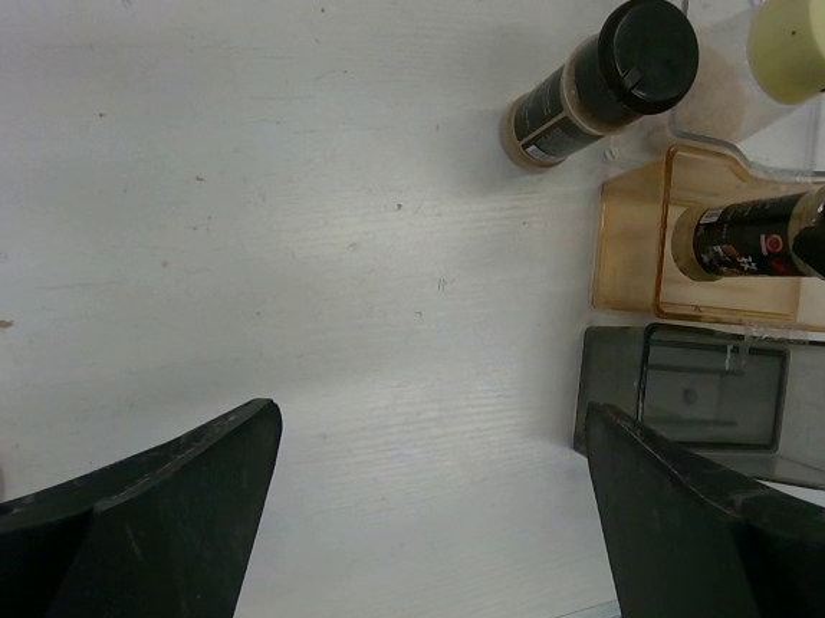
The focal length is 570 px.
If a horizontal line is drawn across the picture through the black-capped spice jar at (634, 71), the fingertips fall below it.
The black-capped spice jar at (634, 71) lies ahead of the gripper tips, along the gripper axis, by 125 mm.
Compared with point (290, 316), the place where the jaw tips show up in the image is lower.
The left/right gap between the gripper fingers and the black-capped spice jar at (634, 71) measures 71 mm to the right.
